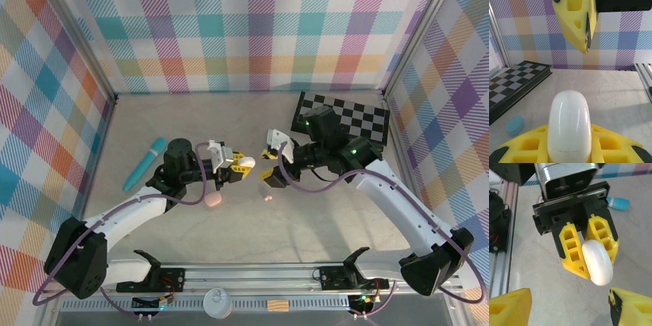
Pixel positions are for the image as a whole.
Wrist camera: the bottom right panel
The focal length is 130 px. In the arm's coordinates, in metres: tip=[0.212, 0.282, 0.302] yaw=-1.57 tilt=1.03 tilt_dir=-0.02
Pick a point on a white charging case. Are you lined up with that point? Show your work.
White charging case: pixel (597, 262)
Going straight down, the gripper lands at: (565, 321)
Offset right in the picture ≈ 0.026 m
Offset up in the picture ≈ 0.032 m
Picture right, in the arm's axes = (cos(yaw), sin(yaw)) = (cos(-1.57), sin(-1.57)) = (0.001, -1.000)
Picture up, in the arm's axes = (-sin(yaw), cos(yaw)) = (1.000, 0.001)
Move = offset right · picture right + offset up · picture up = 0.026 · (0.001, -1.000) + 0.032 · (1.000, 0.001) = (0.032, -0.026) m
Target = tip + move = (0.212, 0.282) + (0.032, -0.026) = (0.244, 0.256) m
Distance to move = √(0.032² + (-0.026)²) = 0.041 m
Lined up (within 0.02 m)? 0.041 ≥ 0.02, so no
